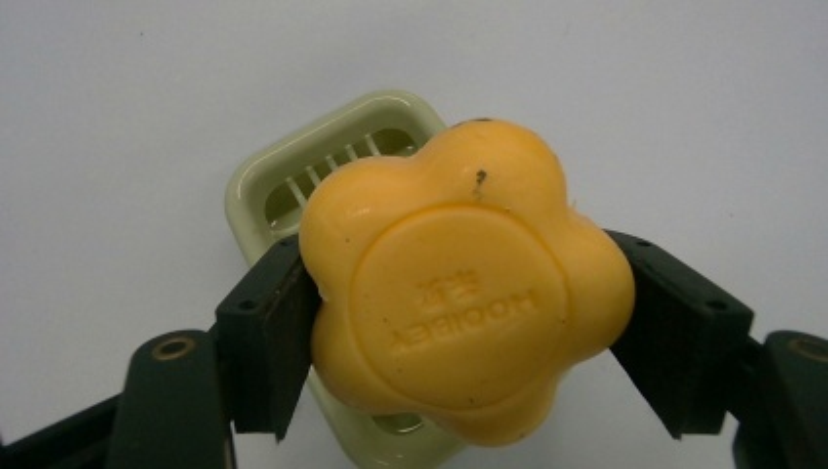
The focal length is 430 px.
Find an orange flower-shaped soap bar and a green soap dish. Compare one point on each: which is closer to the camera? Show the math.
Orange flower-shaped soap bar: at (473, 278), depth ≈ 6.8 cm
Green soap dish: at (387, 124), depth ≈ 16.6 cm
Compare the depths: 6.8 < 16.6
Answer: orange flower-shaped soap bar
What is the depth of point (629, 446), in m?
0.15
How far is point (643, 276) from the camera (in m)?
0.08
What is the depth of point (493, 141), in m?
0.07
